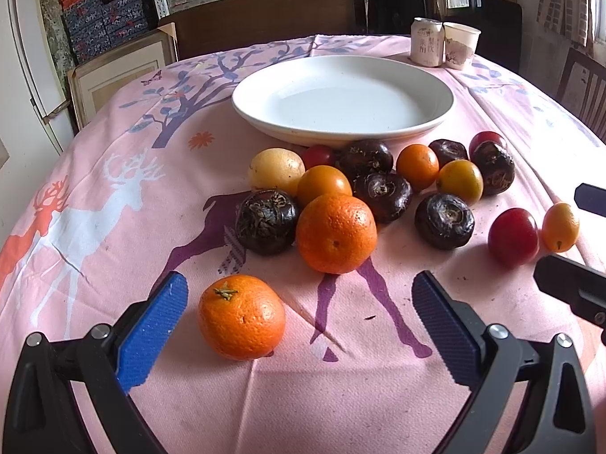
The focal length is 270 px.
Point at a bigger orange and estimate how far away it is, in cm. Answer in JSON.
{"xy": [336, 231], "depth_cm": 14.1}
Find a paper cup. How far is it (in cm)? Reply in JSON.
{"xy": [459, 38], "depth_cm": 36.7}
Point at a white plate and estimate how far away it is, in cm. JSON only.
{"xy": [333, 101], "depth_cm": 32.0}
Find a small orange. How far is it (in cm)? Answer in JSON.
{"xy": [242, 313], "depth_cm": 11.5}
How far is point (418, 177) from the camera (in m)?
0.189
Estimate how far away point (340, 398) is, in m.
0.107
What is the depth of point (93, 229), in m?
0.206
